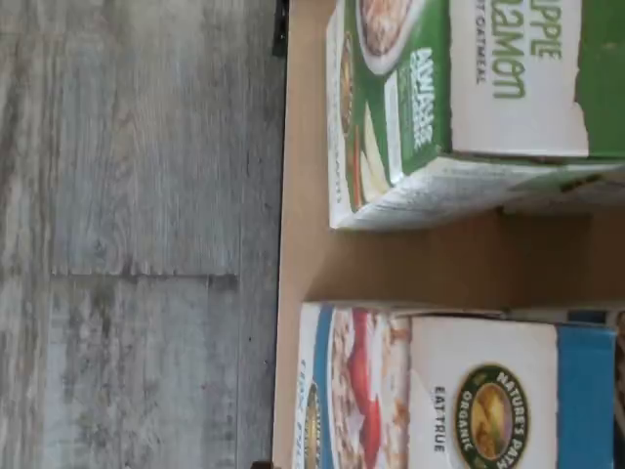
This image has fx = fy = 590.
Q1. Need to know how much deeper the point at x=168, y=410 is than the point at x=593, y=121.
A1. 24.8cm

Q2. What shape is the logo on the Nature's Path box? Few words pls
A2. round, roughly circular

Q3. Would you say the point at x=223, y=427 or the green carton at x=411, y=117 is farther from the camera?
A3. the point at x=223, y=427

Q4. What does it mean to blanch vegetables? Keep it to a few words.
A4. boil briefly, then chill in ice water

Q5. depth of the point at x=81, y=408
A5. 41.5cm

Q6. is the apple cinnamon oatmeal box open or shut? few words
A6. looks shut

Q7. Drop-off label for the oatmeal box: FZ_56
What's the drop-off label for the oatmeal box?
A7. The drop-off label for the oatmeal box is FZ_56.

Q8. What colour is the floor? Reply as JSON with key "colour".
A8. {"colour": "grey"}

